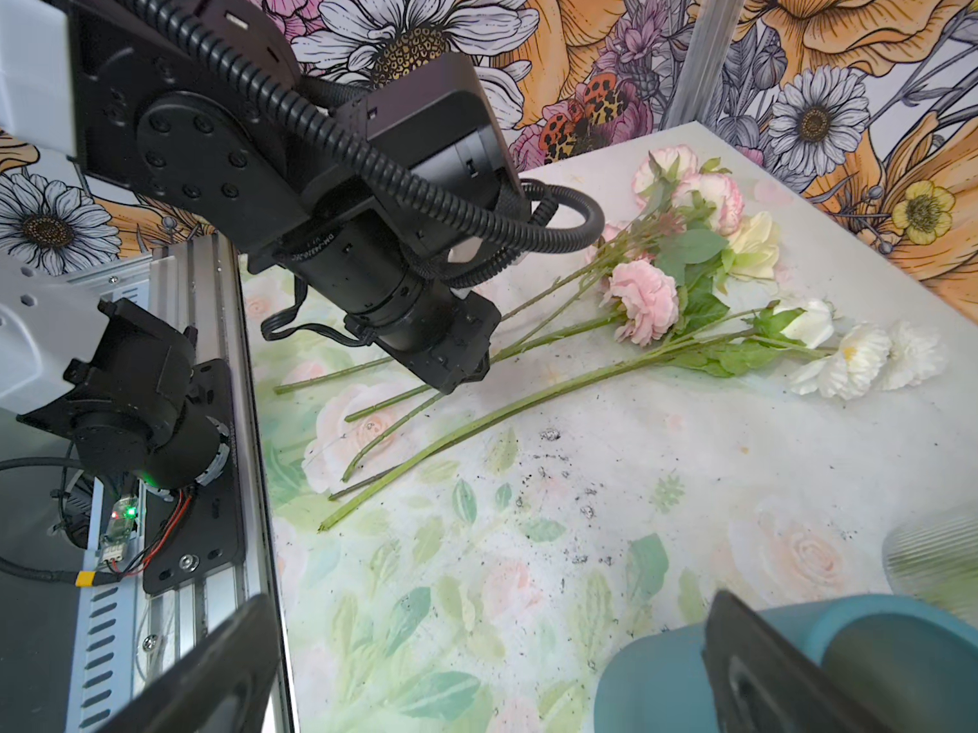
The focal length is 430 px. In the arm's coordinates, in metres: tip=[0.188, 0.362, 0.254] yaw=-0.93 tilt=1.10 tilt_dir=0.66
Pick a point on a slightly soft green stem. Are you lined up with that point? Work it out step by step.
Slightly soft green stem: pixel (401, 417)
Going straight down, the gripper lands at: (498, 677)
Error right in the picture: about -0.088 m
Error up in the picture: about 0.190 m
Picture right, in the arm's axes = (cos(yaw), sin(yaw)) = (cos(-0.93), sin(-0.93)) = (0.598, -0.802)
Picture up, in the arm's axes = (-sin(yaw), cos(yaw)) = (0.802, 0.598)
Move = error right * picture right + error up * picture up = -0.088 * (0.598, -0.802) + 0.190 * (0.802, 0.598) = (0.100, 0.184) m
Goal = tip + move = (0.188, 0.362) + (0.100, 0.184) = (0.288, 0.546) m
Distance to move = sqrt(0.100^2 + 0.184^2) = 0.209 m
Lined up (within 0.02 m)? 0.209 >= 0.02, so no
